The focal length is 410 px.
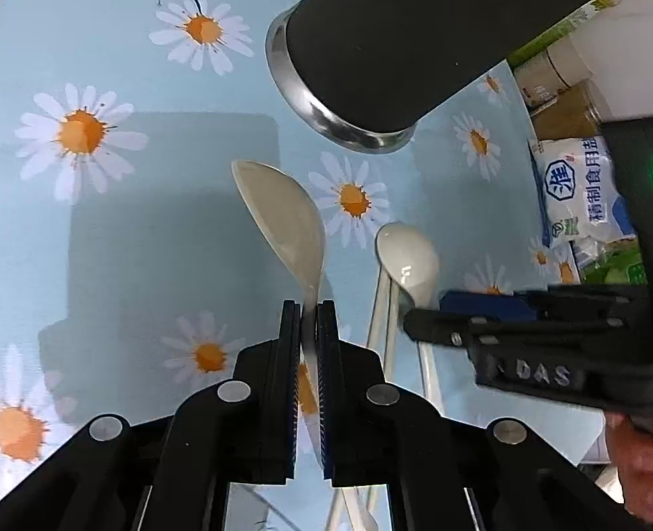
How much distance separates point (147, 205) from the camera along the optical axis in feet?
0.549

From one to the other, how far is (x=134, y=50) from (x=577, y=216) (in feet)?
1.255

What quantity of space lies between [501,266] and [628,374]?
19.5cm

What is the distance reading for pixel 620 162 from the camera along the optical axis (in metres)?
0.110

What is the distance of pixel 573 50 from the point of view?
0.313 metres

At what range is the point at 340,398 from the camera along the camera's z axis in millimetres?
86

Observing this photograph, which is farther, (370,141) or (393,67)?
(370,141)

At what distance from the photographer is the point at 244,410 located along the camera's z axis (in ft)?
0.263

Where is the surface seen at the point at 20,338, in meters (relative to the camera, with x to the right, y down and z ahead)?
(-0.119, 0.033, 0.127)

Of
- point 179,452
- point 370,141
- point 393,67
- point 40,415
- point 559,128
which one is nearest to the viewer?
point 179,452

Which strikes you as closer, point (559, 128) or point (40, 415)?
point (40, 415)

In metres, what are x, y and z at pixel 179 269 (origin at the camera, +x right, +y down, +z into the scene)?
(-0.063, 0.003, 0.170)

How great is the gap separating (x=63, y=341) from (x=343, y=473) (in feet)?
0.411

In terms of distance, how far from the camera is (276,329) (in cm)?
18.9

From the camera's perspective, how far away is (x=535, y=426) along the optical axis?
281 mm

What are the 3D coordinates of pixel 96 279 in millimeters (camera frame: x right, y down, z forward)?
(-94, 8, 150)

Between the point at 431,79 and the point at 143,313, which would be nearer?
the point at 143,313

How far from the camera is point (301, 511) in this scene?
17.3 centimetres

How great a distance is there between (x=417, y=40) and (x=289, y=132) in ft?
0.286

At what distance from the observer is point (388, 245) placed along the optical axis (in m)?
0.232

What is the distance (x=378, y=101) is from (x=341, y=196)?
5.7 centimetres

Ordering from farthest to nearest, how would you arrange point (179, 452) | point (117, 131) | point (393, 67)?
point (393, 67), point (117, 131), point (179, 452)

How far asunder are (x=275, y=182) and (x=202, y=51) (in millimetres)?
124
